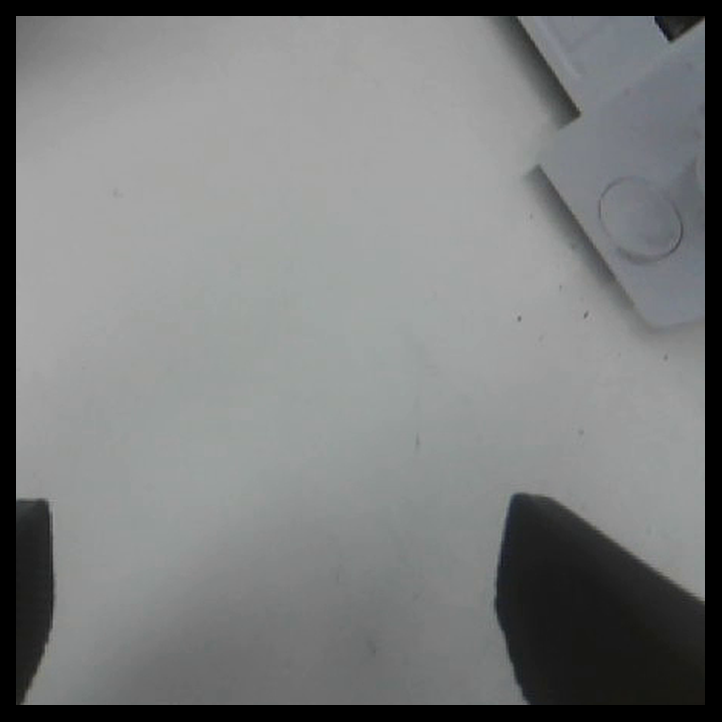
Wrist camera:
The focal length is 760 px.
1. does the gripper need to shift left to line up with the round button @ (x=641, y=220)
No.
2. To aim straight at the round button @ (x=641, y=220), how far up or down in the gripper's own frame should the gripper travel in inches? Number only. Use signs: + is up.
+0.5
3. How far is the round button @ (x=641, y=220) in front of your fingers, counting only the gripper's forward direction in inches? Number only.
7.7
